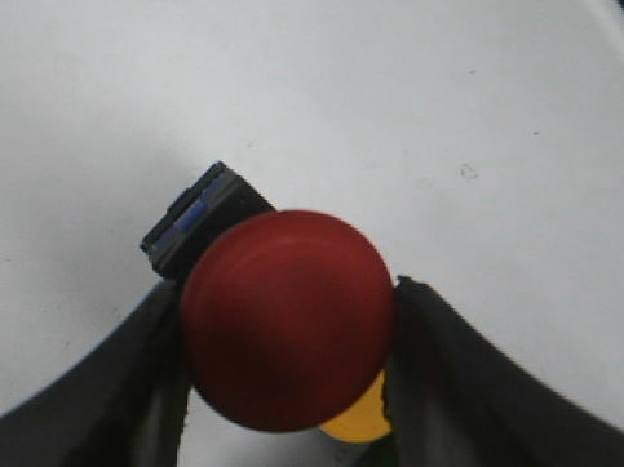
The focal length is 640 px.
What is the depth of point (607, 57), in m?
0.324
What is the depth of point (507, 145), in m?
0.310
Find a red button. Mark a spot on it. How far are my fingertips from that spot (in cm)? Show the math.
Where the fingertips would meet: pixel (288, 363), depth ~ 11.6 cm
Red button: pixel (287, 305), depth ~ 10.8 cm
Forward = object depth - fingertip depth = 10.8 - 11.6 = -0.8 cm
Right of the fingertips ~ 0.0 cm
Down from the fingertips ~ -1.2 cm
Straight-line distance = sqrt(forward**2 + right**2 + down**2) = sqrt((-0.8)**2 + 0.0**2 + (-1.2)**2) = 1.4 cm
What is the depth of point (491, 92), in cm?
30.8
